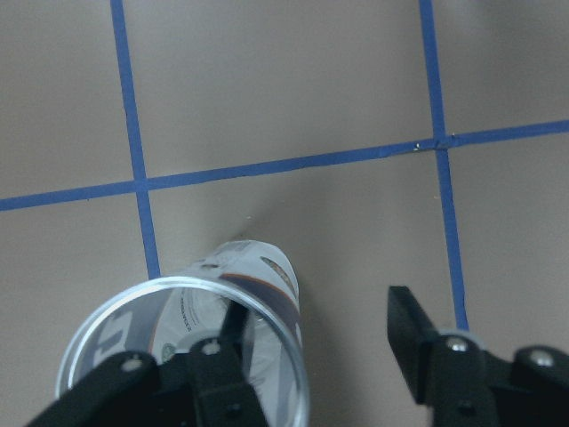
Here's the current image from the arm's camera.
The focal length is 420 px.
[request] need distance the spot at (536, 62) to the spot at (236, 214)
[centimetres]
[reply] Roughly 27.2 cm.
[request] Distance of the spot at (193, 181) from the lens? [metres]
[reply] Roughly 0.333 m.
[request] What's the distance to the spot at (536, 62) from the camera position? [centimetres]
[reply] Roughly 33.5 cm.
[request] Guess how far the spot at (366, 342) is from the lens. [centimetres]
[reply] Roughly 33.5 cm.
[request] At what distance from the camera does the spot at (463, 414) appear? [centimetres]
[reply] Roughly 7.9 cm.
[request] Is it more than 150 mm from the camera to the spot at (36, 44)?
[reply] Yes.
